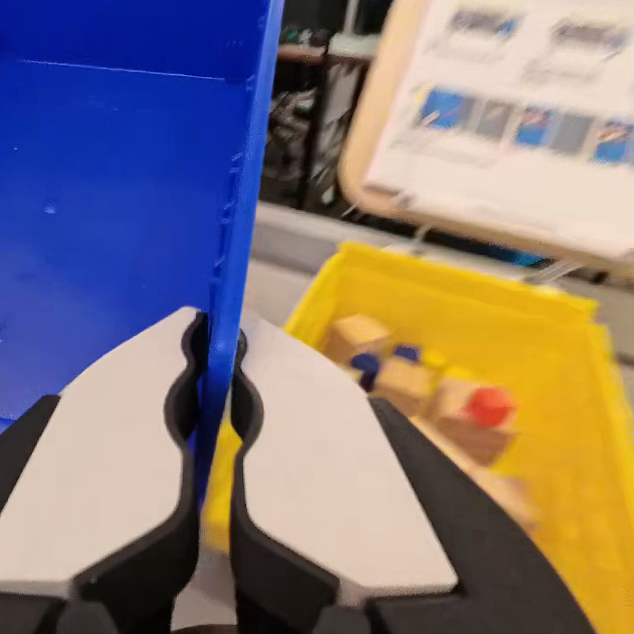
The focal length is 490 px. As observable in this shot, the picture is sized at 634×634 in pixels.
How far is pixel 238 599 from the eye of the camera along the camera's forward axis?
27.7 centimetres

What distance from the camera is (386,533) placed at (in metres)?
0.071

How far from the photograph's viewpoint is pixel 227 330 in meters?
0.111

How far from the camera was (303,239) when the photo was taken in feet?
2.340

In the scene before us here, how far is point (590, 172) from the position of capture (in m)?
0.506

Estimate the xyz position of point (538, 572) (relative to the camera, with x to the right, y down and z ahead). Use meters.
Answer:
(0.027, 0.034, 0.070)

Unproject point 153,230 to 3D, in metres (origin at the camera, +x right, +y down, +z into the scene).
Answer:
(-0.084, -0.042, 0.237)

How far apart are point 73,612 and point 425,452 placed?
0.059 metres

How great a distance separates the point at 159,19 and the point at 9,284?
18.5cm

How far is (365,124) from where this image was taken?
20.84 inches

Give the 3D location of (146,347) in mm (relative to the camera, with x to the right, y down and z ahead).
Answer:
(-38, 7, 102)

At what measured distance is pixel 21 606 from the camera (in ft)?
0.170

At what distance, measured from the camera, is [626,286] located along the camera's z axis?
2397 millimetres

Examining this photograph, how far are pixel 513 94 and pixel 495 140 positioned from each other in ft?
0.134

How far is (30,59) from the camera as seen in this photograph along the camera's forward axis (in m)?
0.297
